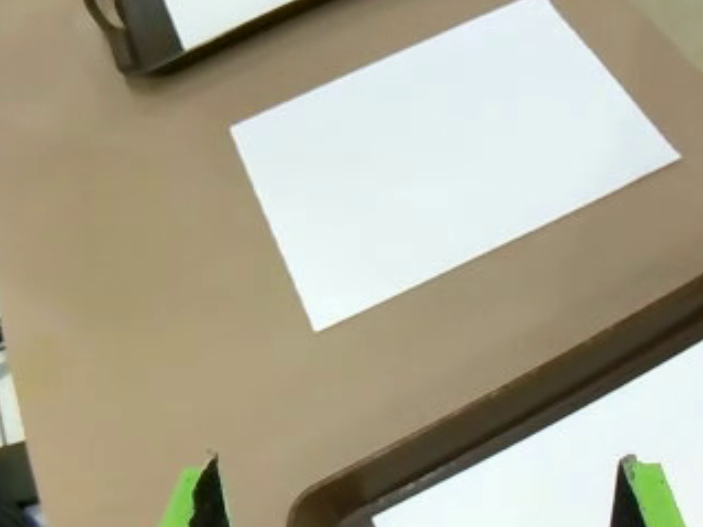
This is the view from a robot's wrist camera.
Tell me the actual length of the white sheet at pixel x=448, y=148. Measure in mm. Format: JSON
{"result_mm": 294}
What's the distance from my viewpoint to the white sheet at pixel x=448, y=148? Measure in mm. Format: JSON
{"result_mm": 603}
